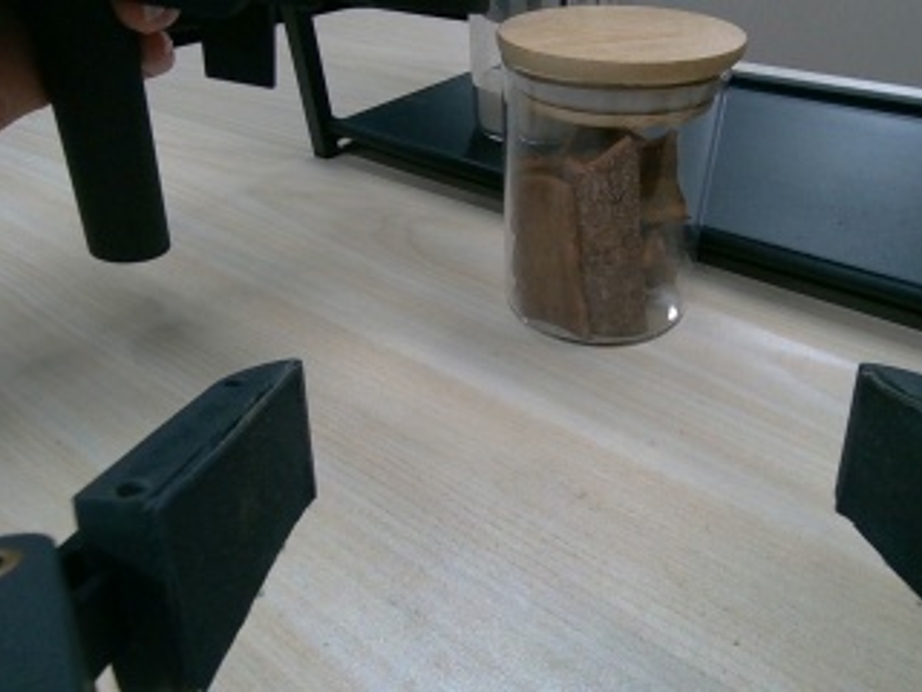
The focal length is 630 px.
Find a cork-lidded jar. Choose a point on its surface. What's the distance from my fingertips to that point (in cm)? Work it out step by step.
Where the fingertips would meet: pixel (564, 383), depth ≈ 11.2 cm
Cork-lidded jar: pixel (620, 67), depth ≈ 14.8 cm
Forward = object depth - fingertip depth = 14.8 - 11.2 = 3.6 cm
Right of the fingertips ≈ 1.6 cm
Down from the fingertips ≈ -7.2 cm
Straight-line distance = √(forward² + right² + down²) = √(3.6² + 1.6² + (-7.2)²) = 8.2 cm
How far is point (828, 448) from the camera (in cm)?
16.8
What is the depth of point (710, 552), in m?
0.144
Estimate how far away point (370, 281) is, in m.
0.234
